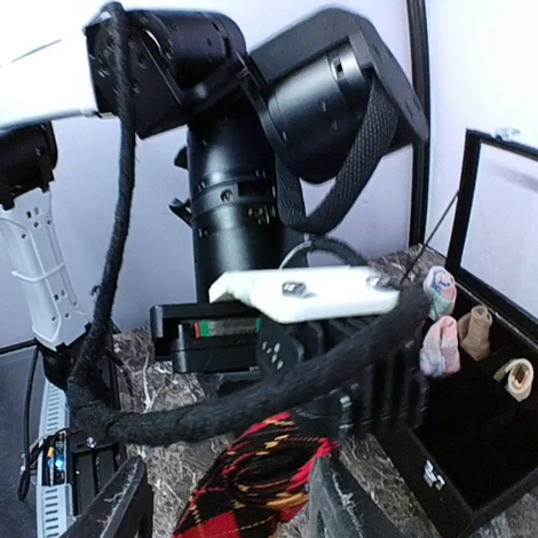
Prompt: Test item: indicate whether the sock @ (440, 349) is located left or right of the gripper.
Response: Right.

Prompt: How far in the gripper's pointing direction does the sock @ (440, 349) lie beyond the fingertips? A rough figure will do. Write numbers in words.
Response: Twenty-nine centimetres.

